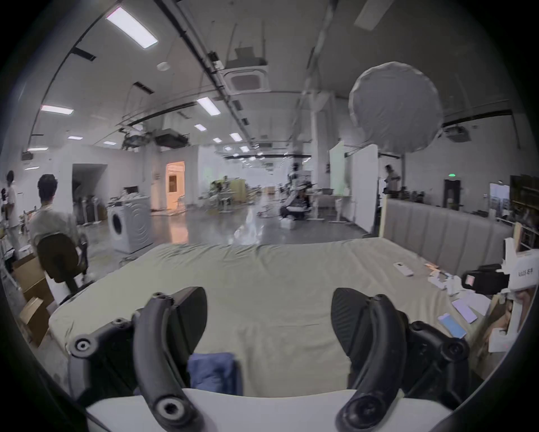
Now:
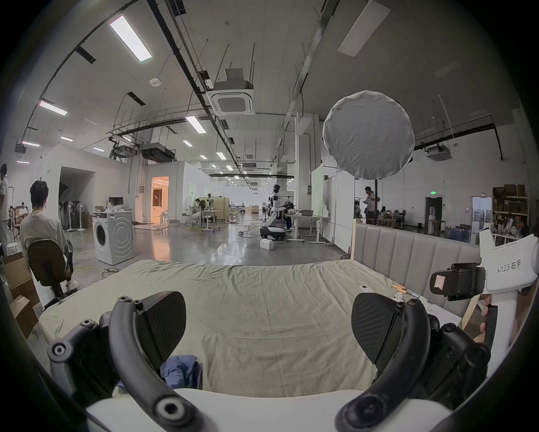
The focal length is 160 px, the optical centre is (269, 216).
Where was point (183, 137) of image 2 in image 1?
[195, 120]
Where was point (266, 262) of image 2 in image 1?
[290, 241]
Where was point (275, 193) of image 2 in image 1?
[295, 171]
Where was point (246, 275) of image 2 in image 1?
[275, 254]
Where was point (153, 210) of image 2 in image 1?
[169, 196]
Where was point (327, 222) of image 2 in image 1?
[348, 201]
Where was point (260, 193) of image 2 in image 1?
[275, 174]
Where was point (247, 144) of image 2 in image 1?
[262, 124]
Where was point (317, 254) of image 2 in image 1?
[338, 233]
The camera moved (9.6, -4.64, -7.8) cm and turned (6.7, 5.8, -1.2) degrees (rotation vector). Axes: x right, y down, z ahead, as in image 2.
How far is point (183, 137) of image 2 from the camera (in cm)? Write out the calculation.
Match in image 1: (195, 120)
Lens distortion: too large to triangulate
Depth ≈ 660.5 cm
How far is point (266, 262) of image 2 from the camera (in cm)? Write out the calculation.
Match in image 1: (290, 241)
Lens distortion: small
Corrected for the turn = (290, 241) rotated by (-6.7, -5.8, 1.2) degrees = (273, 261)
Parallax in x = 273 − 266 = 7 px, too small to triangulate
Depth ≈ 266.1 cm
